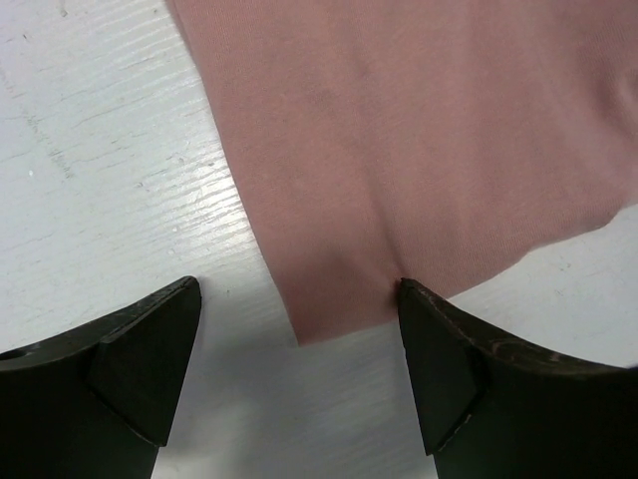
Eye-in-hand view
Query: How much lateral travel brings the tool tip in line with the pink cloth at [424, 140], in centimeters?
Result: right: 5.0 centimeters
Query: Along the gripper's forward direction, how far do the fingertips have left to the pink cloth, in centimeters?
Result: 5.0 centimeters
